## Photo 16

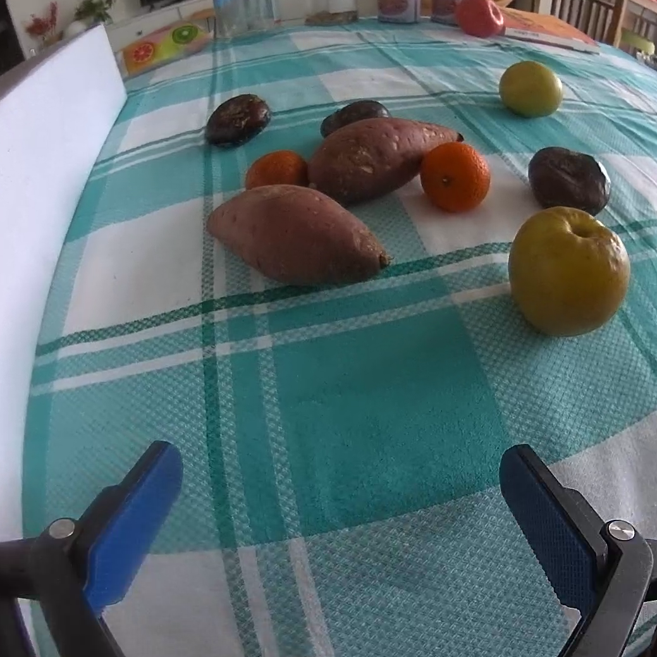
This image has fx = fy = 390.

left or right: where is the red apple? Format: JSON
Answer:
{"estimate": "right"}
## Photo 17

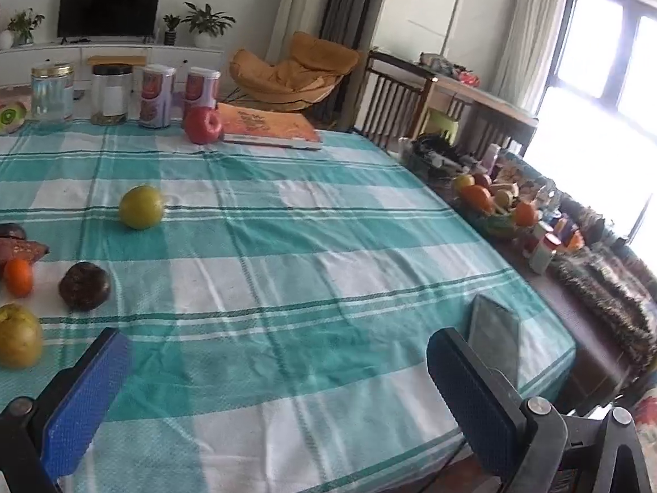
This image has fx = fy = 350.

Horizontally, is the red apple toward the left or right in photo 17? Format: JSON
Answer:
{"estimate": "left"}
